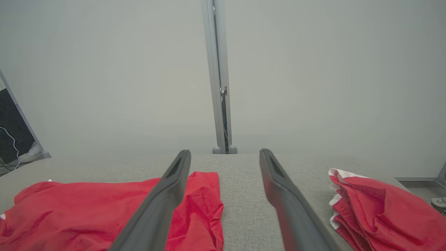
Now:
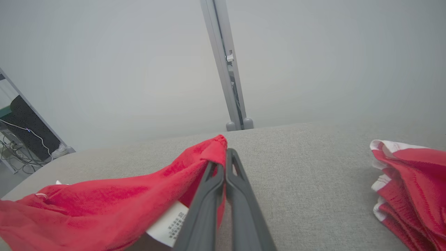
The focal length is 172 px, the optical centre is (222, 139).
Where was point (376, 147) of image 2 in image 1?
[333, 174]
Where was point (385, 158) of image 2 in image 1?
[339, 182]
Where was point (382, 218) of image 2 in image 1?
[335, 227]
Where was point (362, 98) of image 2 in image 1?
[330, 139]
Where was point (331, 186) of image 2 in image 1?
hidden
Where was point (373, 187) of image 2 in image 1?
[329, 203]
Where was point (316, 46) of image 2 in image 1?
[295, 93]
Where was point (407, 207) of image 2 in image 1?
[352, 217]
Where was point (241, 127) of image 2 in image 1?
[226, 152]
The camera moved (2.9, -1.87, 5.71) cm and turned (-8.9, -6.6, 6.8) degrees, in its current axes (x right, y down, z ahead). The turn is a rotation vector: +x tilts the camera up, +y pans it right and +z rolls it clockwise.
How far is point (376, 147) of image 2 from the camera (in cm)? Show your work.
Same point in image 1: (333, 174)
Lens distortion: too large to triangulate
Estimated depth: about 19.8 cm
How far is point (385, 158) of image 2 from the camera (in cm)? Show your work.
Same point in image 1: (339, 182)
Lens distortion: too large to triangulate
Estimated depth: about 18.7 cm
